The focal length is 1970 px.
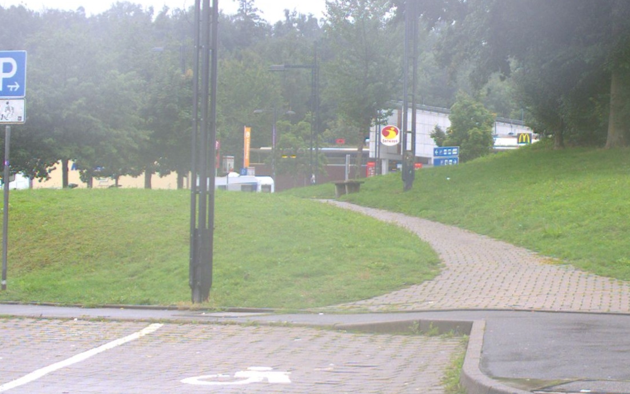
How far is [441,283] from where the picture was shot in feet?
79.1

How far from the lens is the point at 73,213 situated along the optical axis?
3020 cm

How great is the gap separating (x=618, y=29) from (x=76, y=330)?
29.9 m

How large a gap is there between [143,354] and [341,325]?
9.35 ft

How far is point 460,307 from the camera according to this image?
68.8 feet

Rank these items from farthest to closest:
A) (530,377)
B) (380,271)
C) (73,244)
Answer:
(73,244), (380,271), (530,377)

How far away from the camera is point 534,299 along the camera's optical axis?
21993 millimetres

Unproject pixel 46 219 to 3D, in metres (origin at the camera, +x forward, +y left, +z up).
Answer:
(30.04, 4.06, -0.35)

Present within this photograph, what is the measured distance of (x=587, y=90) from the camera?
5040 cm

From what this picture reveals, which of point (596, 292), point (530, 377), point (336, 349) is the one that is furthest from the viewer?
point (596, 292)

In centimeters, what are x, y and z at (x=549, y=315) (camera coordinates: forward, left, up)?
(1995, -237, -119)

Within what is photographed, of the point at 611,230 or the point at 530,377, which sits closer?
the point at 530,377

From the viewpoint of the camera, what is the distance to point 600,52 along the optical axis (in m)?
45.1

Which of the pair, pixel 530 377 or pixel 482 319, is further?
pixel 482 319

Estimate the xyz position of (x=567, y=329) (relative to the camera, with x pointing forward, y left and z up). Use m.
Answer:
(18.08, -2.32, -1.21)

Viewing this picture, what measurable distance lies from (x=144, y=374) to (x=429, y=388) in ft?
8.98

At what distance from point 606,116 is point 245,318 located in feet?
99.7

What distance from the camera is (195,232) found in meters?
28.1

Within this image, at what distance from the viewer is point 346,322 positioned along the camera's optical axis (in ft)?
65.8

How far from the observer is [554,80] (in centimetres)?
5401

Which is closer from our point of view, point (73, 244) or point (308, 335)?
point (308, 335)

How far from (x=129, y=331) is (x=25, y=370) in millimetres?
3740

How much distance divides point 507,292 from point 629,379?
888cm
